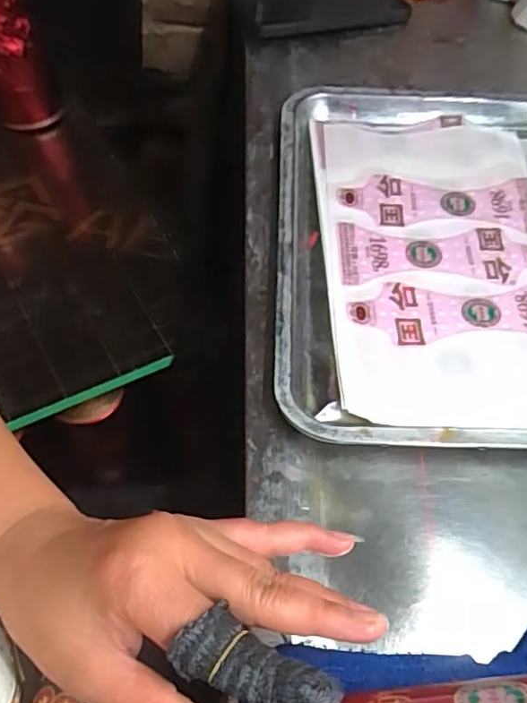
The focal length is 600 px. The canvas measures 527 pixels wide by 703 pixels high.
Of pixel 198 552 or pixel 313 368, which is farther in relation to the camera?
pixel 313 368

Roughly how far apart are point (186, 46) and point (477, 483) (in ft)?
2.564

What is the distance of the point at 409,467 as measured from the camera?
13.66 inches

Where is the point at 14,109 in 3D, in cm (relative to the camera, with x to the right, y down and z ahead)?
(-28.8, -26.0, 82.5)

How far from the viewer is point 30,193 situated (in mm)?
774

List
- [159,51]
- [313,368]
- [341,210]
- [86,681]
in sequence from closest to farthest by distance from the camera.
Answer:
[86,681], [313,368], [341,210], [159,51]

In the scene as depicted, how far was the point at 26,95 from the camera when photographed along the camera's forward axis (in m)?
0.831

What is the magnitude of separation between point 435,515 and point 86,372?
1.217 ft

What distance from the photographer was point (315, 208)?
1.635 feet

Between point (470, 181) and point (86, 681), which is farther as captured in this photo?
point (470, 181)

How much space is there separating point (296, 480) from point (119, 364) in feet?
0.969

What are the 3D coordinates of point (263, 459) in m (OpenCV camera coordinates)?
(0.001, 0.067, 0.343)

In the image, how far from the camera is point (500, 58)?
660 millimetres

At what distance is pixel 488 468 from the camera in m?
0.348

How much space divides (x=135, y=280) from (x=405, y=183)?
0.297 metres

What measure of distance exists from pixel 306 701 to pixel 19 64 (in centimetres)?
81.1

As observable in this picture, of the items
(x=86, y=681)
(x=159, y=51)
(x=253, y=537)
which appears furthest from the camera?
(x=159, y=51)

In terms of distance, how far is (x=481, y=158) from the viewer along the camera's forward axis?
1.756 ft

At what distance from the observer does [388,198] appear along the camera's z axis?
1.640 ft

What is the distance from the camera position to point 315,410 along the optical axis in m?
0.362

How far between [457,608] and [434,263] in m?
0.256

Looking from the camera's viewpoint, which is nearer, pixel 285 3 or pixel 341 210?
pixel 341 210

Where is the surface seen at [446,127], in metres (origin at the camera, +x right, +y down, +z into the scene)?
(0.158, -0.174, 0.564)
